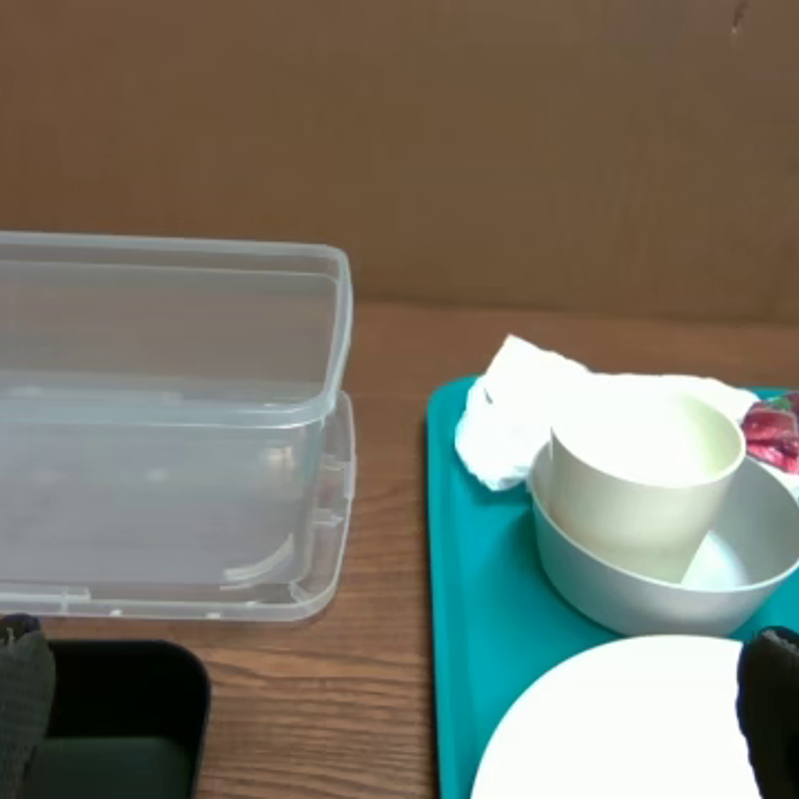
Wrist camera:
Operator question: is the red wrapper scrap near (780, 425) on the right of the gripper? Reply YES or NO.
YES.
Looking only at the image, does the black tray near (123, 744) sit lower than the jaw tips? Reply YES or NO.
YES.
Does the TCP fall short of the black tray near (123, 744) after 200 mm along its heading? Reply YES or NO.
NO.
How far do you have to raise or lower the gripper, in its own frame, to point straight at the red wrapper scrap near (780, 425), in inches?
Down: 4.6 in.
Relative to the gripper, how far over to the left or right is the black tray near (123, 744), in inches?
Left: 3.8 in.
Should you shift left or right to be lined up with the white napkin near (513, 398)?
Right.
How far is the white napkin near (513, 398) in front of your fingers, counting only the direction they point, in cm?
31.7 cm.
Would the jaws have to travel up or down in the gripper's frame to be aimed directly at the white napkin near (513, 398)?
Down.
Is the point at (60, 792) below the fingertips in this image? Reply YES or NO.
YES.
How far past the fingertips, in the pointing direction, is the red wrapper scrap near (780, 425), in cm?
28.6 cm.
